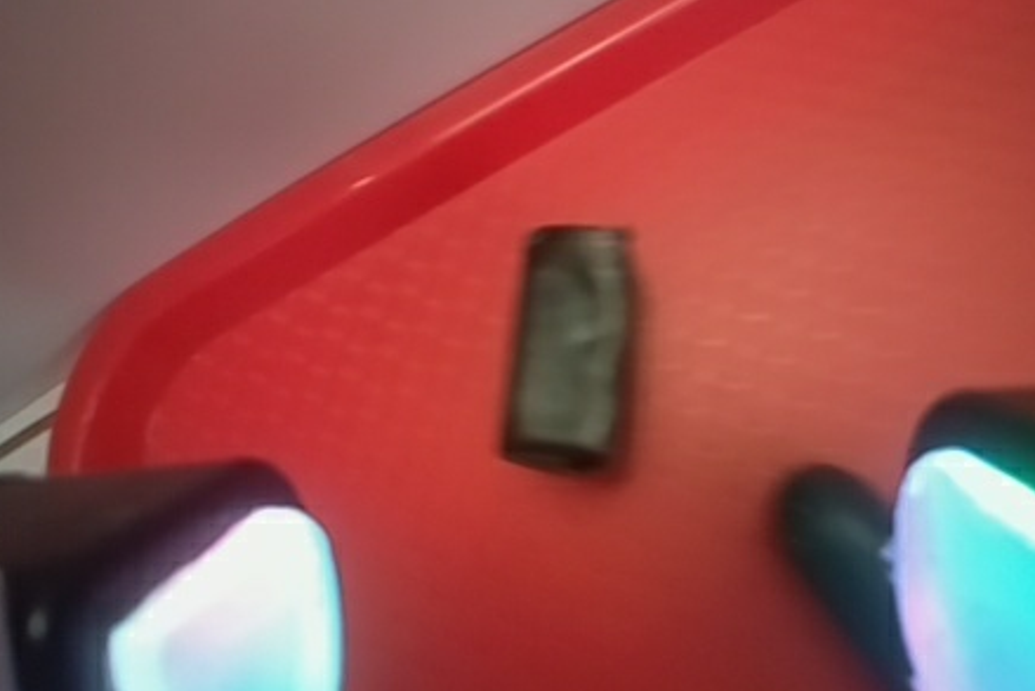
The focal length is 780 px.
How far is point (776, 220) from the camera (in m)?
0.195
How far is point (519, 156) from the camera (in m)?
0.206
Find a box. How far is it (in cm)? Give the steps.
Pixel: (571, 345)
Edge pixels: (563, 473), (585, 226)
Size in pixels = sqrt((585 - 563)**2 + (473 - 226)**2) = 248 px
Physical size ~ 4.9 cm
Distance from the camera = focal length * physical size / size in pixels = 780 * 4.9 / 248 = 15.4 cm
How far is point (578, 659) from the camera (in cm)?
17.5
